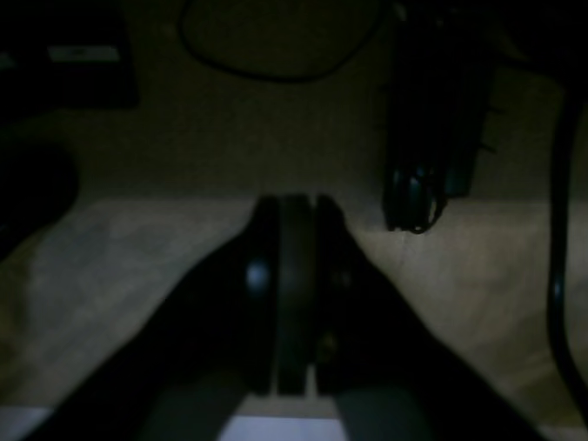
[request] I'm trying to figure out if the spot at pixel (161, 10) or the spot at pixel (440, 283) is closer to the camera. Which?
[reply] the spot at pixel (161, 10)
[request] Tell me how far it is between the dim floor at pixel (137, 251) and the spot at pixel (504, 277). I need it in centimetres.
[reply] 62.4 cm
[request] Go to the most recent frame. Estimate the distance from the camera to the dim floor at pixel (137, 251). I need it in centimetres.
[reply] 81.4 cm
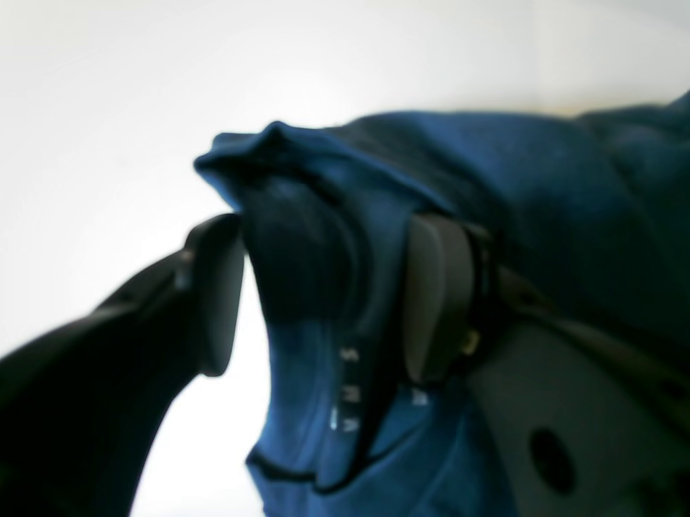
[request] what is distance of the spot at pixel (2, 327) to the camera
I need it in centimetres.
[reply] 24.4 cm
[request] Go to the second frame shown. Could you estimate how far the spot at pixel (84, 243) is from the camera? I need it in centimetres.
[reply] 23.8 cm
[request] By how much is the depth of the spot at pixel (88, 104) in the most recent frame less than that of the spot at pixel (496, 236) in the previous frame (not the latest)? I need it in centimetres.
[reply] 49.7 cm
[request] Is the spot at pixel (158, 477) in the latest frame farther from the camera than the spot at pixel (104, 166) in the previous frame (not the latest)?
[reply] no
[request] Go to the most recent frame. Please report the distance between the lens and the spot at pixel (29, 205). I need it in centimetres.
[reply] 25.5 cm
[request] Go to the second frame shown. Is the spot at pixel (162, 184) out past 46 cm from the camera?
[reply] no
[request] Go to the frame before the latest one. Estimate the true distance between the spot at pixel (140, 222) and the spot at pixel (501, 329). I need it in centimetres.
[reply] 66.1 cm
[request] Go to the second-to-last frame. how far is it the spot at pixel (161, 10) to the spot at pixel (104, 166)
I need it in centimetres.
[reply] 25.0 cm
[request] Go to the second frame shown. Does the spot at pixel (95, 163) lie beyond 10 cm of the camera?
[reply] yes
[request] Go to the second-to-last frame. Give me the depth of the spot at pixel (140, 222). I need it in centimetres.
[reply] 78.0 cm
